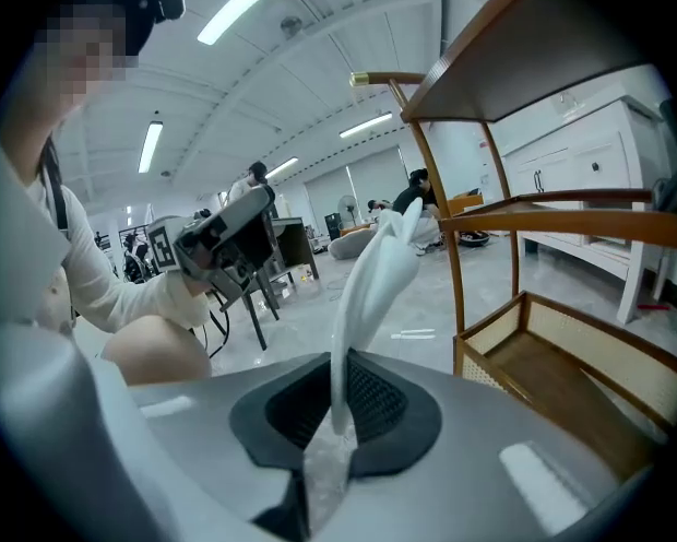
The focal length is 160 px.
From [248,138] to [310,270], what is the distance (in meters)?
3.272

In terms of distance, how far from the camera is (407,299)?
91.5 cm

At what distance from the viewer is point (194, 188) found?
3534 millimetres

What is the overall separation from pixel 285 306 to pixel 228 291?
122.7 centimetres

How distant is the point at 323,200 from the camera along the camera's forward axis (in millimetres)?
5467

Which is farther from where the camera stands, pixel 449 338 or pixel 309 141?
pixel 309 141

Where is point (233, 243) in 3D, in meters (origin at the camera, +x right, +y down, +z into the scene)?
(-0.150, -0.039, 0.208)

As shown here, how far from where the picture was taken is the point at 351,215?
506.4 centimetres

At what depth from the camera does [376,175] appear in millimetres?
4572

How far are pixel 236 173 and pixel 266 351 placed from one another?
16.921ft

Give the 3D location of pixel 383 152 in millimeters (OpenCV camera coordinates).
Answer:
(1369, -3569, 4207)

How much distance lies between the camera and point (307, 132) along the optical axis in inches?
122.23

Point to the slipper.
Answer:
(372,269)

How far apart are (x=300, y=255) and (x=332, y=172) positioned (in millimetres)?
4261

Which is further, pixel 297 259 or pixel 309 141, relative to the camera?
pixel 309 141

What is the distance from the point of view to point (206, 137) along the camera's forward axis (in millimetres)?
2039

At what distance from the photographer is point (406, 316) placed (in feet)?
2.526

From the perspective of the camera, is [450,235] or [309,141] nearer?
[450,235]
